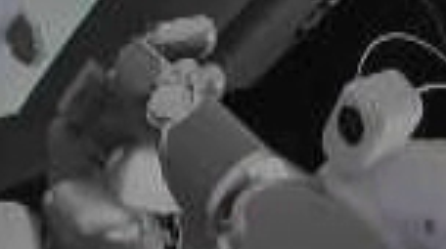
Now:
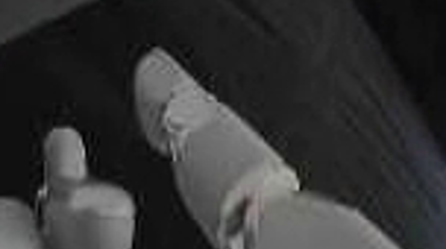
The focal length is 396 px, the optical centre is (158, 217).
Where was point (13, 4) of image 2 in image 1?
out of view
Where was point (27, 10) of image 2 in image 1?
out of view
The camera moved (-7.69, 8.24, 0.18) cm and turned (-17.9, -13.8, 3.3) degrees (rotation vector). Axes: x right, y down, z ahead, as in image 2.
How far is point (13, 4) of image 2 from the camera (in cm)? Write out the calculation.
Match in image 1: out of view, so can't triangulate
Depth ~ 28.1 cm
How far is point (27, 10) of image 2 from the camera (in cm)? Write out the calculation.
Match in image 1: out of view, so can't triangulate
Depth ~ 30.7 cm
